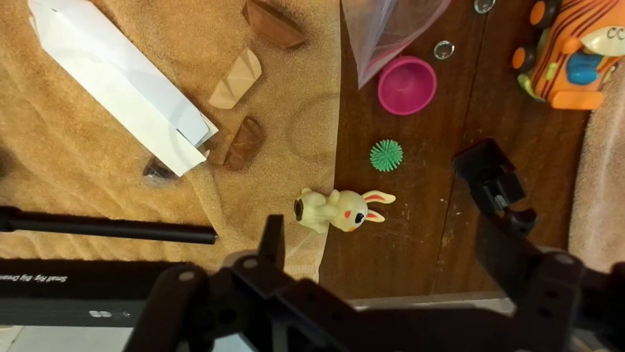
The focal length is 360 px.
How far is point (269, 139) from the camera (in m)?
0.431
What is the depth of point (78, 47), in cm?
30.5
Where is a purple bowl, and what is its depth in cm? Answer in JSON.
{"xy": [406, 87], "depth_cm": 39.5}
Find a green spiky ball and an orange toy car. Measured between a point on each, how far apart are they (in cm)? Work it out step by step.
Green spiky ball: pixel (386, 156), depth ≈ 42.4 cm
Orange toy car: pixel (576, 51), depth ≈ 33.3 cm
Difference in the image plane ≈ 18.3 cm
Depth difference = 42.4 - 33.3 = 9.1 cm
Straight-line distance = √(difference in the image plane² + depth difference²) = √(18.3² + 9.1²) = 20.4 cm
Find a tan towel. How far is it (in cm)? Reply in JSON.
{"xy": [297, 73], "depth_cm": 38.1}
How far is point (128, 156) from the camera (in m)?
0.431
